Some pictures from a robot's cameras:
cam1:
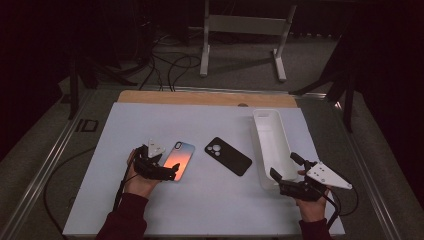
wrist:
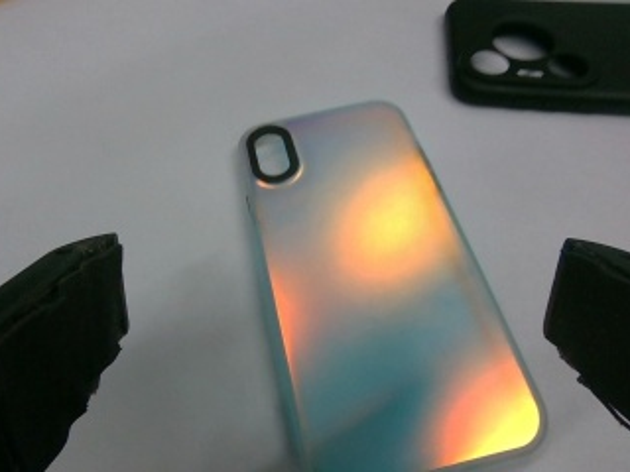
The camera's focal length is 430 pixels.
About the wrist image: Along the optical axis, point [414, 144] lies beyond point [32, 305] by 12.8 centimeters.
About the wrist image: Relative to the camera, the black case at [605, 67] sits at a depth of 20.4 centimeters.
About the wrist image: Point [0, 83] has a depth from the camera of 21.8 centimeters.
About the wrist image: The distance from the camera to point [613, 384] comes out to 7.0 centimeters.
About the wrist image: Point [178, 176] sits 18.7 centimeters from the camera.
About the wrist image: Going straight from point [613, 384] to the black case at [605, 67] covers 19.1 centimeters.
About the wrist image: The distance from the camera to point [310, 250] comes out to 16.3 centimeters.
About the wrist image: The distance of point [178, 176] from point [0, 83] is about 12.4 centimeters.
